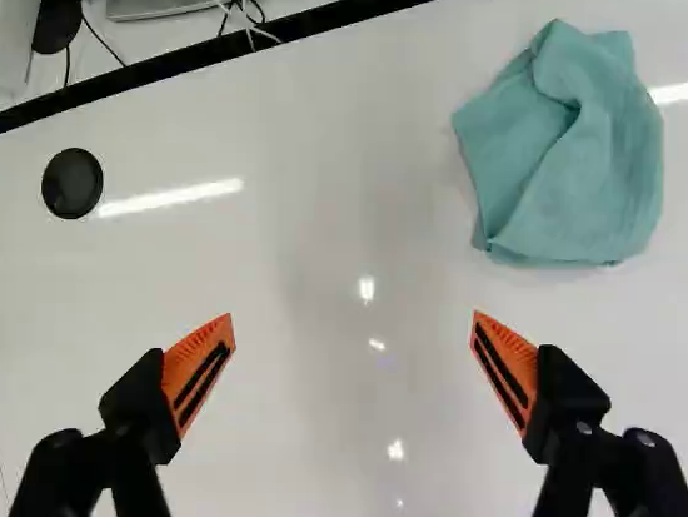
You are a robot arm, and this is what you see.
**Question:** From the camera's point of view, is point (x=248, y=100) or point (x=188, y=396) farther away?
a. point (x=188, y=396)
b. point (x=248, y=100)
**Answer:** b

**Question:** What depth would a depth sensor at the camera report for point (x=566, y=51)?
a. 44.7 centimeters
b. 14.4 centimeters
c. 25.4 centimeters
d. 8.2 centimeters
**Answer:** c

**Question:** Camera distance of point (x=240, y=190)?
a. 17.3 centimeters
b. 34.5 centimeters
**Answer:** b

**Question:** I'd like the distance from the camera to point (x=249, y=461).
a. 33.8 centimeters
b. 87.1 centimeters
c. 54.3 centimeters
d. 21.1 centimeters
**Answer:** a

**Question:** Need depth of point (x=199, y=195) from the camera.
a. 9.1 centimeters
b. 17.9 centimeters
c. 35.1 centimeters
d. 4.6 centimeters
**Answer:** c

**Question:** Give the 3D distance separating point (x=199, y=195) and point (x=248, y=100).
a. 12.5 centimeters
b. 25.6 centimeters
c. 17.9 centimeters
d. 8.7 centimeters
**Answer:** a

**Question:** In this image, is point (x=200, y=516) over 17 centimeters away from the camera?
a. Yes
b. No
**Answer:** a

**Question:** What's the as-the-crow-flies distance from point (x=188, y=396) to point (x=566, y=51)?
a. 38.0 centimeters
b. 19.1 centimeters
**Answer:** a

